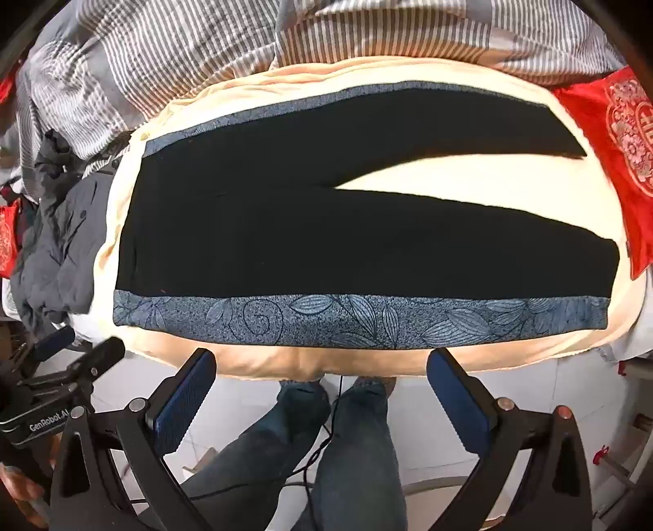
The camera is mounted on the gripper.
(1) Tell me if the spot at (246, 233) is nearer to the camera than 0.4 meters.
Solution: yes
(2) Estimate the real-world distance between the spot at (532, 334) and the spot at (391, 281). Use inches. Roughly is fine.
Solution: approx. 8 inches
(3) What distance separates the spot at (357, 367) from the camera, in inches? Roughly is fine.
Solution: approx. 11 inches
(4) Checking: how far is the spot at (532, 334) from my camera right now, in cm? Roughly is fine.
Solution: approx. 22 centimeters
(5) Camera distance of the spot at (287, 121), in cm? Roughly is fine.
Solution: approx. 31 centimeters
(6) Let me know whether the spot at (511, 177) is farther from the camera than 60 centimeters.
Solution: no
